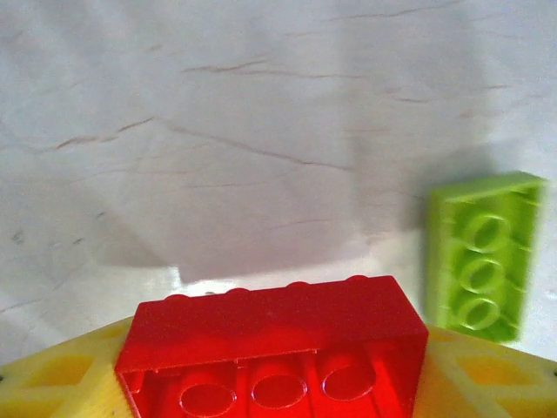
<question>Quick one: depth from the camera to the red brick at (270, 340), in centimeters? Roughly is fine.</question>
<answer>7 cm</answer>
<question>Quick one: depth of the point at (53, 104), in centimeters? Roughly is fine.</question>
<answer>9 cm</answer>
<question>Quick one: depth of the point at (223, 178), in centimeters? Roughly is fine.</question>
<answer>10 cm</answer>
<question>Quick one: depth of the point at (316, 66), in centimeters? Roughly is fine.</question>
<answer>9 cm</answer>
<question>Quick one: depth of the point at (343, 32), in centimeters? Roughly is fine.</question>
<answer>9 cm</answer>
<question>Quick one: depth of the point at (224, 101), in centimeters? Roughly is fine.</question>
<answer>9 cm</answer>
